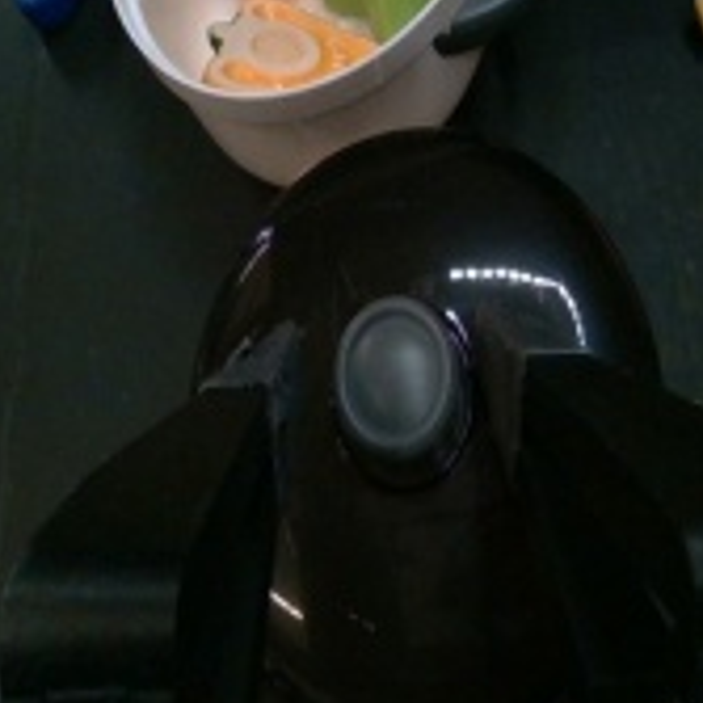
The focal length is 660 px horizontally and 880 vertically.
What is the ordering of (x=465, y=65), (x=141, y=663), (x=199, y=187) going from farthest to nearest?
(x=199, y=187), (x=465, y=65), (x=141, y=663)

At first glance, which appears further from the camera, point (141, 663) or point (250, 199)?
point (250, 199)

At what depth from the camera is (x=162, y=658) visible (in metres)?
0.073

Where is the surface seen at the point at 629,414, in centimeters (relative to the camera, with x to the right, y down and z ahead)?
(4.1, 0.7, 9.7)

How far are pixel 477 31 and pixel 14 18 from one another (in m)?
0.227

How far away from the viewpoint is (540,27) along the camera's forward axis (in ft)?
0.757

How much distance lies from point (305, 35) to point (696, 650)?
179 mm

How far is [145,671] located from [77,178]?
22.1cm

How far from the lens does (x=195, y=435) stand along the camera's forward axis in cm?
10.1

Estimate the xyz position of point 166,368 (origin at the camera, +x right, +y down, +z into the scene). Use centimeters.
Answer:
(-6.4, 0.4, 23.1)

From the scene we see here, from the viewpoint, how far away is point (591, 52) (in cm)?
22.4

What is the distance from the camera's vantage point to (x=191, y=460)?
0.308 feet

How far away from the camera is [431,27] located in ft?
0.558

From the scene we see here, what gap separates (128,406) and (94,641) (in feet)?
0.546

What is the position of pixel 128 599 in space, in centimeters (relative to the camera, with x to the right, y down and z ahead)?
(-2.4, 2.0, 7.3)

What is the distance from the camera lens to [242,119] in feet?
0.618

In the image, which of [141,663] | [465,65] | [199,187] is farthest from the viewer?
[199,187]

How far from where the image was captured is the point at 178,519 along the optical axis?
0.270 feet

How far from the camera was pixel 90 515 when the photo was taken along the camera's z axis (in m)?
0.082

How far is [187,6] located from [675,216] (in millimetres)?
171

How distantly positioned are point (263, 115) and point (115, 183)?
0.330 feet

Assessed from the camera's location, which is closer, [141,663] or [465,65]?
[141,663]
